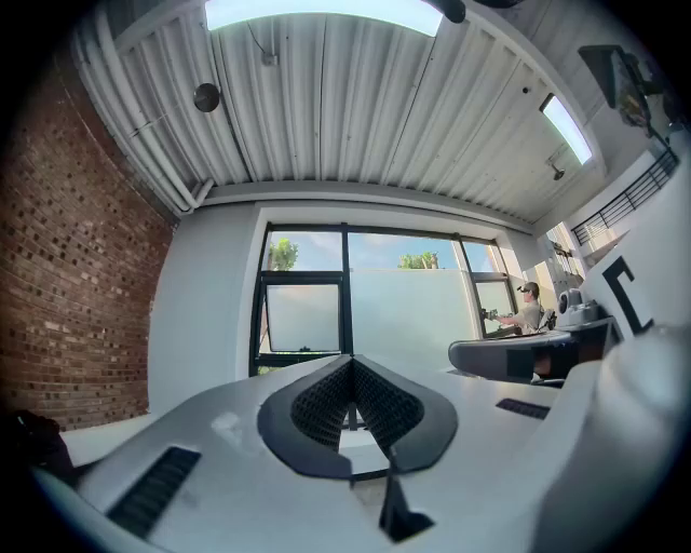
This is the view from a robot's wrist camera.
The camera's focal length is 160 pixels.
Tell me the distance between the camera and the spot at pixel (x=241, y=159). Measure in cm. Roughly is fine. Say it as you would aloud.
one hundred twenty-five centimetres

Depth to the spot at pixel (x=254, y=227), please. Measure in cm. Roughly is fine. Say it as you would aloud.
one hundred forty-six centimetres

Please give distance of the spot at pixel (x=329, y=344) from the spot at pixel (x=254, y=227). Measure in cm. Roughly is fine. Say it as you would aloud.
one hundred forty-nine centimetres

Can you measure the spot at pixel (x=241, y=159) to the spot at pixel (x=429, y=229)? Measure in cm. Roughly is fine. Say it as you would aloud.
two hundred forty-one centimetres

How far away does the spot at pixel (x=436, y=272) sit from the point where this was shot? Measure in cm. Roughly is fine. Say it as you would aloud.
one hundred ninety-six centimetres

The spot at pixel (x=340, y=200) or the spot at pixel (x=429, y=229): which one is farther away from the camera?
the spot at pixel (x=429, y=229)

How far does the spot at pixel (x=268, y=284) lie from the point of view of this shot? Measure in cm. Roughly is fine. Say it as you would aloud.
one hundred sixty-one centimetres

Is the spot at pixel (x=329, y=344) more distant from the camera than 90 centimetres?
yep

